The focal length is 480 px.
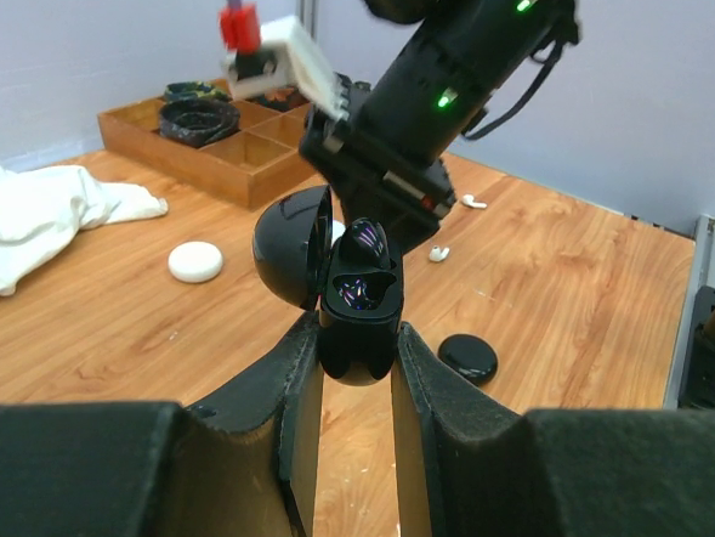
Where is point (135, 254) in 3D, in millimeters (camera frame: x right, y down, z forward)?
(-220, -14, 468)

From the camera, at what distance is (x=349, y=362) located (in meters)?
0.113

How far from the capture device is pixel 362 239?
12.5 cm

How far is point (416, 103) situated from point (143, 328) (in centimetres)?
28.6

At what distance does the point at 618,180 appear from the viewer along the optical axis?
714mm

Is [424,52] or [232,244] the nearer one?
[424,52]

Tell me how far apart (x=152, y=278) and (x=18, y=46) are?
346 millimetres

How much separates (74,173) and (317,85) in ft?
1.150

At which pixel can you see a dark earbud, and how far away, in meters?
(363, 236), 0.126 meters

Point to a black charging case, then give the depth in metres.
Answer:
[358, 318], 0.107 metres

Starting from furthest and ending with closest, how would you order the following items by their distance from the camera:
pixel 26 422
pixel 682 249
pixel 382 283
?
pixel 682 249, pixel 382 283, pixel 26 422

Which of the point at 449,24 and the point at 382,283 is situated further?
the point at 449,24

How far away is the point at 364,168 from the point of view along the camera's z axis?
27.4cm

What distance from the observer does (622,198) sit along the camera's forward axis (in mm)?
722

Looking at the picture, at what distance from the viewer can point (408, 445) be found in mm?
85

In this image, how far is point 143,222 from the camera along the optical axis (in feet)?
1.680

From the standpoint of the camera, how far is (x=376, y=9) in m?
0.242

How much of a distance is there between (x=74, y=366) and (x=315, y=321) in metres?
0.303

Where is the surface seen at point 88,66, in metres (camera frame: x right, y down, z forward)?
(-0.352, -0.264, 0.612)
